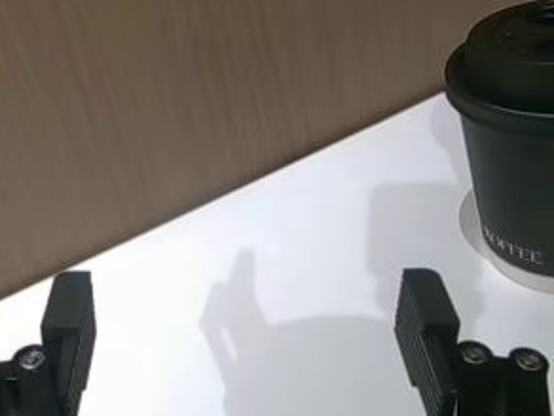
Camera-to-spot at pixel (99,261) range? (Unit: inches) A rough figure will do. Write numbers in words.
Sixteen inches

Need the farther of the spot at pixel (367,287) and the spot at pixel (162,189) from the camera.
The spot at pixel (162,189)

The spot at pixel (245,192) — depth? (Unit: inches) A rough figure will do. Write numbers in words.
Seventeen inches

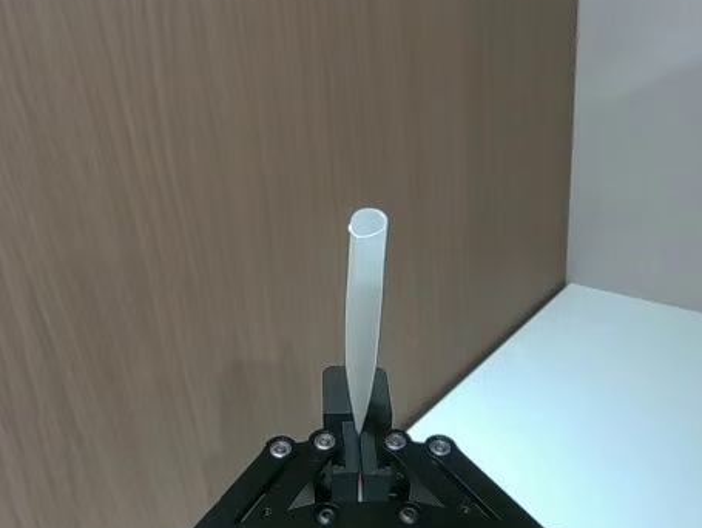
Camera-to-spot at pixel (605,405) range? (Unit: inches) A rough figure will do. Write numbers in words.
Twenty-two inches

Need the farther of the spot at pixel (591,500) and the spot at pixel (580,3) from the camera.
The spot at pixel (580,3)

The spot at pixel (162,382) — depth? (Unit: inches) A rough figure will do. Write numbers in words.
Twelve inches

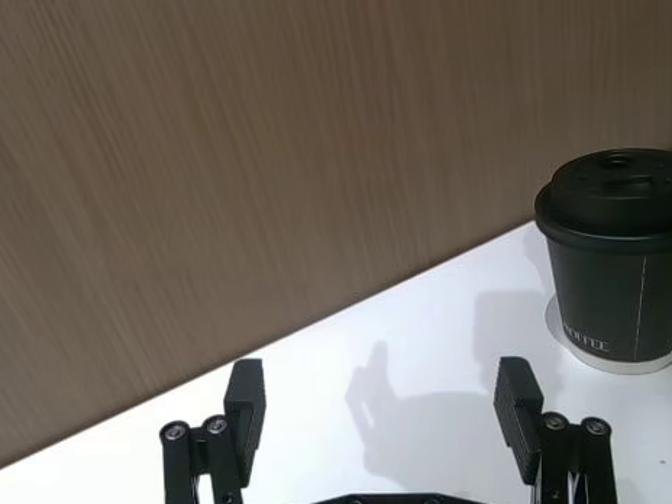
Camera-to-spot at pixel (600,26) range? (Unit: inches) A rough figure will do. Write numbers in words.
Seventeen inches

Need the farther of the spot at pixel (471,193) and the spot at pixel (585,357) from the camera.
The spot at pixel (471,193)

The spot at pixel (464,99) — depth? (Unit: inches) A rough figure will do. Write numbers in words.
Sixteen inches

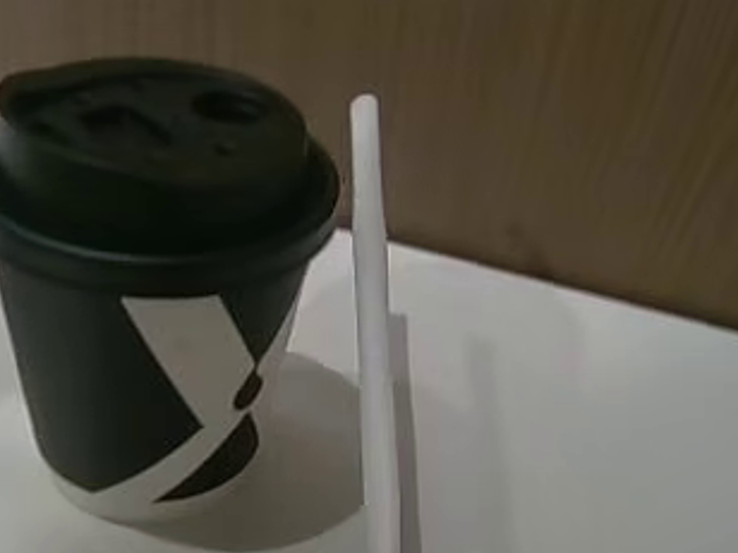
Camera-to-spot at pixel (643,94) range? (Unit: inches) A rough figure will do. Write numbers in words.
Fourteen inches

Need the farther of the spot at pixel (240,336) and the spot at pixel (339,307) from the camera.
The spot at pixel (339,307)

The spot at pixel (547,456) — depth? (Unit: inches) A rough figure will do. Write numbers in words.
Twelve inches

